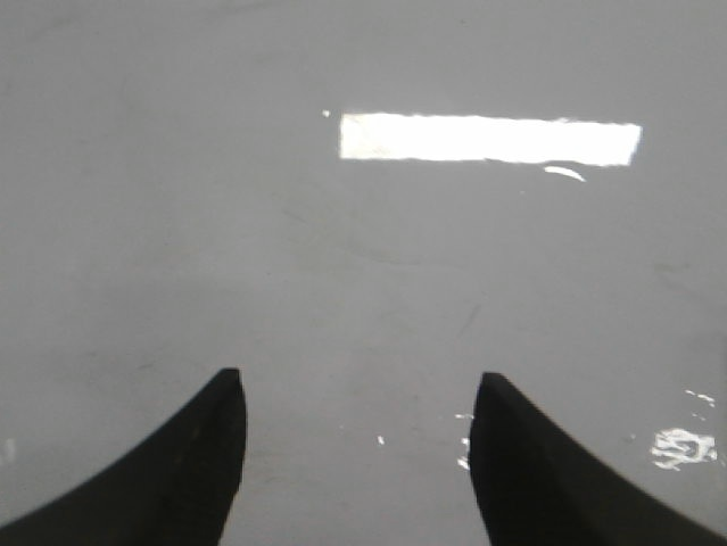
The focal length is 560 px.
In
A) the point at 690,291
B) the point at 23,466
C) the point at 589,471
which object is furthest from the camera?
the point at 690,291

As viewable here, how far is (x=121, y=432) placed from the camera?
0.22 m

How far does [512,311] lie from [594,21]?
0.15 meters

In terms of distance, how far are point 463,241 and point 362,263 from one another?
0.05 m

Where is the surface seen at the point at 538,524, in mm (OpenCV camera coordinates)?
(25, 35, 81)

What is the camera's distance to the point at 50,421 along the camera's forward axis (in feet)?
0.72

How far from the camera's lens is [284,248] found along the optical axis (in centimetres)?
24.0

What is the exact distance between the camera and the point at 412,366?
23.6cm

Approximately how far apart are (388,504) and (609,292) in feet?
0.43

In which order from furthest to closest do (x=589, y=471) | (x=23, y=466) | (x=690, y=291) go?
(x=690, y=291)
(x=23, y=466)
(x=589, y=471)

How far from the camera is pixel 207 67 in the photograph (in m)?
0.25

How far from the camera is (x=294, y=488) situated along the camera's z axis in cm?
22.5

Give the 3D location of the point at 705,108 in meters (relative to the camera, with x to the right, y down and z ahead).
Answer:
(0.166, -0.080, 0.272)

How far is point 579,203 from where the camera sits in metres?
0.26

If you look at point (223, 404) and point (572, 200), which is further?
point (572, 200)

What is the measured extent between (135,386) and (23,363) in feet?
0.14

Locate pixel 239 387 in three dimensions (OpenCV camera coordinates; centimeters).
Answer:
(-2.3, 2.1, 10.4)

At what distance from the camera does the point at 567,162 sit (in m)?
0.26

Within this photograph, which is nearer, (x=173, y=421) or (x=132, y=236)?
(x=173, y=421)

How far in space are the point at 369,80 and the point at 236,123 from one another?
0.06 metres

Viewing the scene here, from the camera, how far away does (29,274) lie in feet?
0.75

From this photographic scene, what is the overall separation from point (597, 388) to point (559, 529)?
184mm

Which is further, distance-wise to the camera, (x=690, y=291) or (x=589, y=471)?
(x=690, y=291)
